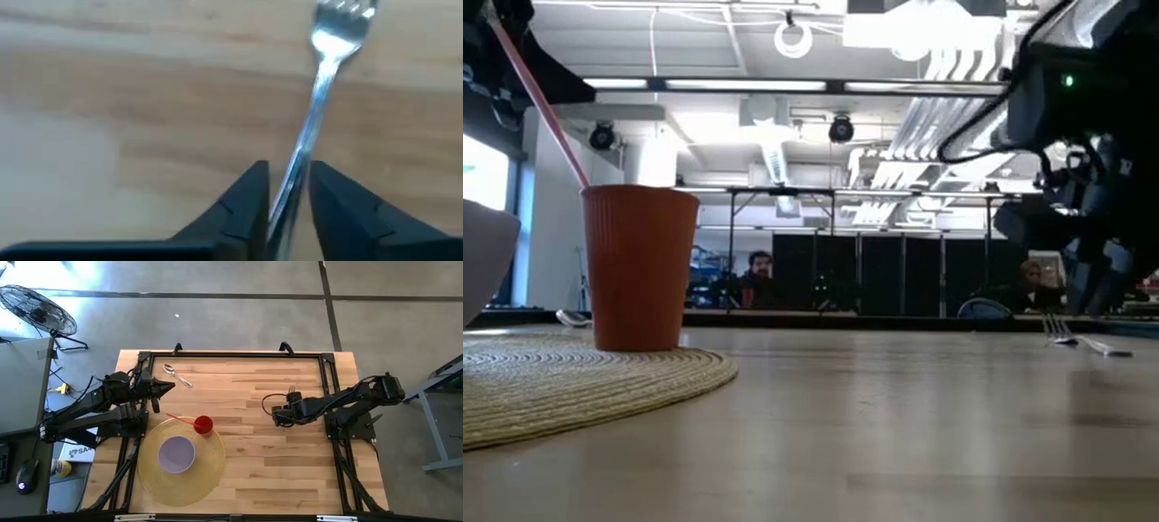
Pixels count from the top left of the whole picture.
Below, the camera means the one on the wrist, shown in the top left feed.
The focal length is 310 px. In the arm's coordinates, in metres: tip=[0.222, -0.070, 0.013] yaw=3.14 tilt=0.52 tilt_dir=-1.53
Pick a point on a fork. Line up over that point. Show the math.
Fork: pixel (335, 37)
Going straight down, the gripper lands at: (290, 171)
Offset right in the image ≈ 0.021 m
Offset up in the image ≈ 0.062 m
Image right, in the arm's axes = (cos(yaw), sin(yaw)) = (cos(3.14), sin(3.14)) = (-1.000, 0.002)
Image up, in the arm's axes = (-sin(yaw), cos(yaw)) = (-0.002, -1.000)
Move = offset right × image right + offset up × image up = 0.021 × (-1.000, 0.002) + 0.062 × (-0.002, -1.000) = (-0.021, -0.062) m
Goal = tip + move = (0.222, -0.070) + (-0.021, -0.062) = (0.201, -0.132) m
Length of the move = √((-0.021)² + (-0.062)²) = 0.065 m
Lined up already (within 0.02 m)? 0.065 ≥ 0.02, so no
